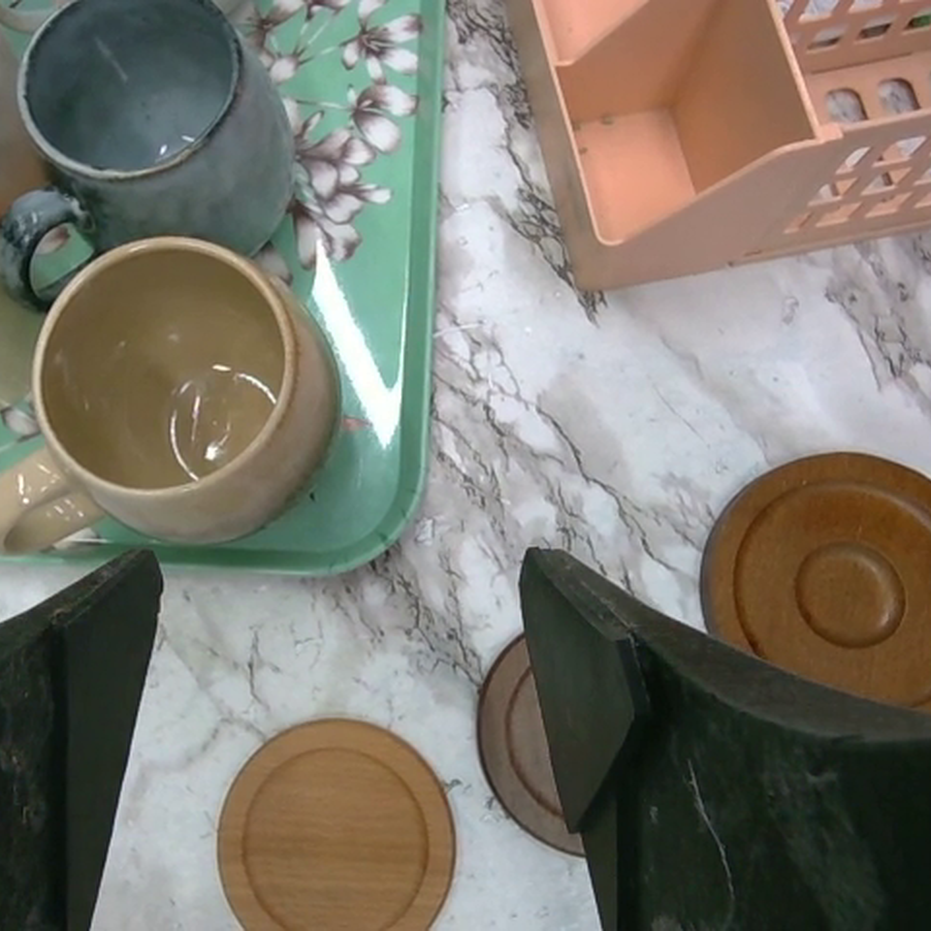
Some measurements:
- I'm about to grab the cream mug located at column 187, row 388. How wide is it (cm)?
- It's about 9.3 centimeters across.
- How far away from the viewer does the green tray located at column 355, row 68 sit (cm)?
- Roughly 35.7 centimeters from the viewpoint.
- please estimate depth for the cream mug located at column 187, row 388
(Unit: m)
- Close to 0.305 meters.
